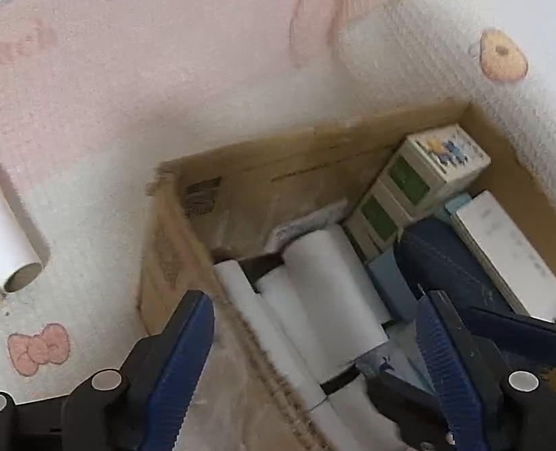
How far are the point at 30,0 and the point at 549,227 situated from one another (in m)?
0.519

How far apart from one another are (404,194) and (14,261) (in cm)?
31.9

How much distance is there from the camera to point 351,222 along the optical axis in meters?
0.382

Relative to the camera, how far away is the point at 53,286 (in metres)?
0.321

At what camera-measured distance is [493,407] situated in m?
0.068

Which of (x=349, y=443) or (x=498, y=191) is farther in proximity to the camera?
(x=498, y=191)

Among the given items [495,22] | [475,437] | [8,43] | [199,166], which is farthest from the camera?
[495,22]

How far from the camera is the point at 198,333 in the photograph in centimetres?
10.7

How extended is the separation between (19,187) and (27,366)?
0.166 metres

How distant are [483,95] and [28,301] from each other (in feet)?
1.473

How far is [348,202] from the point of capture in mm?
355

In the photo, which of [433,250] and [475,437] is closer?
[475,437]

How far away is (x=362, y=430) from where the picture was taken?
303mm

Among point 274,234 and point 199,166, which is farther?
point 274,234

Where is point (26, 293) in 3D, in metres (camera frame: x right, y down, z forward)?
(-0.216, 0.061, 0.308)

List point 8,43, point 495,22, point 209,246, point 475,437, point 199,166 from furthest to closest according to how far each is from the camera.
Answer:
point 495,22
point 8,43
point 209,246
point 199,166
point 475,437

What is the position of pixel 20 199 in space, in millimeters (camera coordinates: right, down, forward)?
(-245, -19, 340)

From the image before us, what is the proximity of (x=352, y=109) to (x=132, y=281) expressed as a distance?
1.016 ft

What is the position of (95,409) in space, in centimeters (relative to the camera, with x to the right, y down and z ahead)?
(-3.6, 3.6, 7.1)

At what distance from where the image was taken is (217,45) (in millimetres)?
446

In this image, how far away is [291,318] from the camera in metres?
0.325

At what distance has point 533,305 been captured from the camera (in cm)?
28.9

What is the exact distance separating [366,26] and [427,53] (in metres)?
0.082
